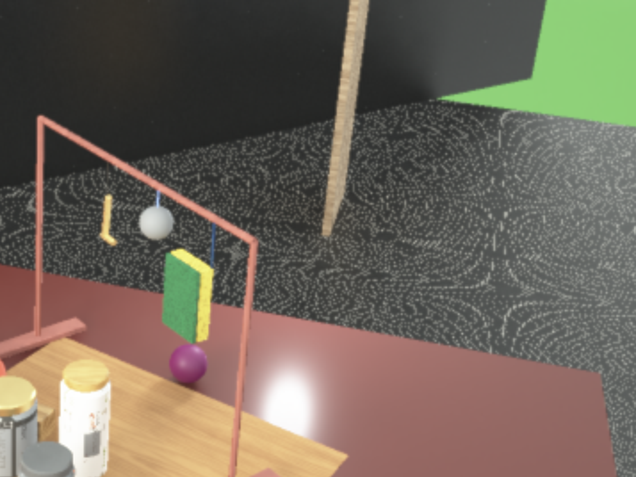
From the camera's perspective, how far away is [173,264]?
134.9 cm

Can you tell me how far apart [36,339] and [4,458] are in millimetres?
326

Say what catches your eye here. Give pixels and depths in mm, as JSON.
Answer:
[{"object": "jar", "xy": [86, 417], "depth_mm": 1371}]

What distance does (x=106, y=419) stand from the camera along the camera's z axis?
1395 mm

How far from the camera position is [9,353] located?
165.0 centimetres

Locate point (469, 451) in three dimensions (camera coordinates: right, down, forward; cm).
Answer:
(20.8, 29.5, 158.9)

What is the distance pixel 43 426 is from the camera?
4.840ft

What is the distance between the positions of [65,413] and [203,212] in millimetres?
314

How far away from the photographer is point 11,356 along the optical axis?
1.656 m

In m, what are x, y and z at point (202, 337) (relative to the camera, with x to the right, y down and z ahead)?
(-0.143, 0.122, 1.366)

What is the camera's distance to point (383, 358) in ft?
5.842

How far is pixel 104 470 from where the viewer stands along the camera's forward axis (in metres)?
1.431

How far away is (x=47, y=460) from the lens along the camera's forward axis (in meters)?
1.284
